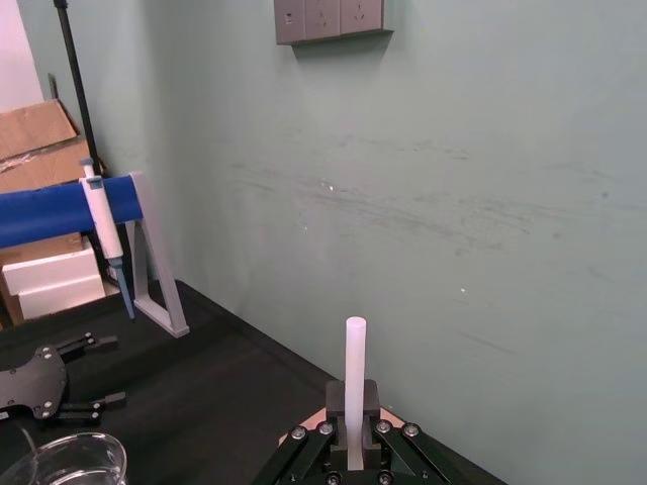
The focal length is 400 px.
Estimate the camera's range to the spot at (511,236). I need it in inches. Use a full sentence.

Looking through the camera, the spot at (511,236) is about 24.8 inches away.

I want to know how far the spot at (308,373) is from the camera. I need it in inches. Use a full sentence.

The estimated depth of the spot at (308,373) from the camera is 23.6 inches.

What's the distance to the spot at (196,284) from the camera position, in inches? Use a full sentence.

In camera coordinates, the spot at (196,284) has a depth of 59.6 inches.

Need depth of the spot at (94,235) from the camera. I need it in inches. Use a full sentence.

The distance between the camera and the spot at (94,235) comes out to 70.1 inches.

